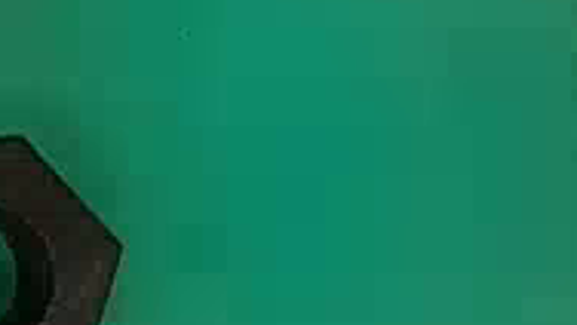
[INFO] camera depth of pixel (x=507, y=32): 46.6 cm
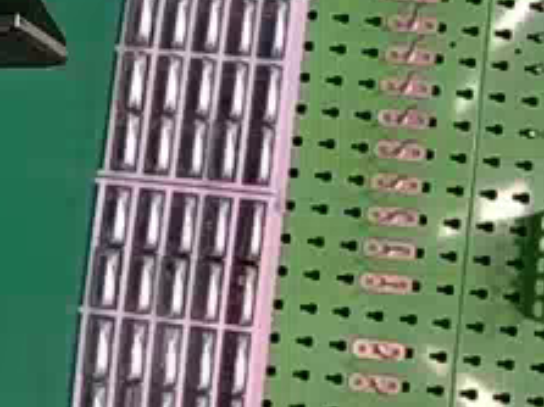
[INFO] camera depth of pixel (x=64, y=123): 59.6 cm
